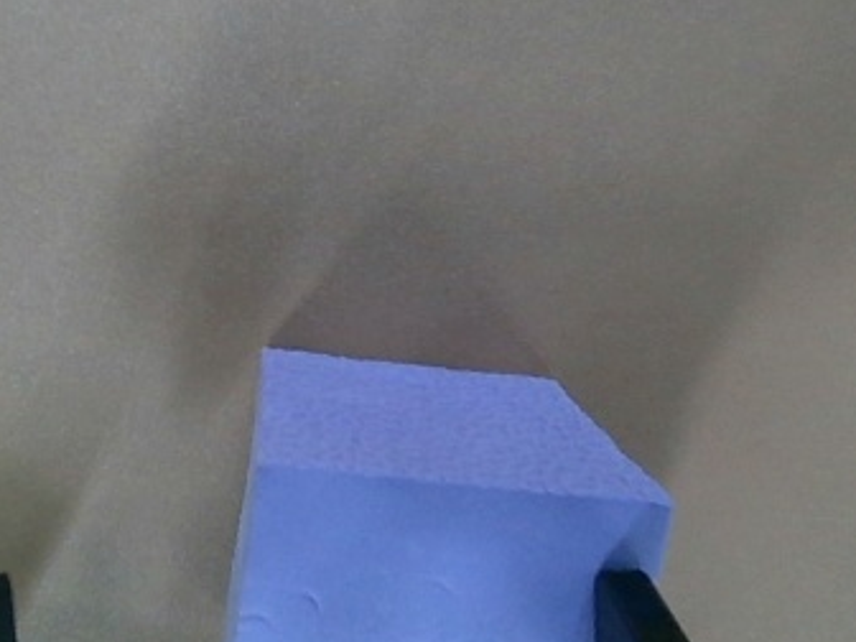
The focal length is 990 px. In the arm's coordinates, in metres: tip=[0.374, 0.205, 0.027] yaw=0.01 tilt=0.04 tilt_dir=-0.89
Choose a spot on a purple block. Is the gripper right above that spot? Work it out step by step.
Purple block: at (416, 607)
Spot straight below the gripper: (305, 586)
Gap right in the image: about 0.017 m
Gap up in the image: about 0.010 m, after correcting for the viewing angle (in raw pixels, the point is below the landing spot)
Image right, in the arm's axes = (cos(yaw), sin(yaw)) = (cos(0.01), sin(0.01)) = (1.000, 0.010)
Image up, in the arm's axes = (-sin(yaw), cos(yaw)) = (-0.010, 1.000)
Move = gap right * image right + gap up * image up = 0.017 * (1.000, 0.010) + 0.010 * (-0.010, 1.000) = (0.017, 0.010) m
Target = tip + move = (0.374, 0.205) + (0.017, 0.010) = (0.391, 0.215) m
Length of the move = sqrt(0.017^2 + 0.010^2) = 0.01972 m
Lined up (within 0.02 m)? 0.01972 < 0.02, so yes
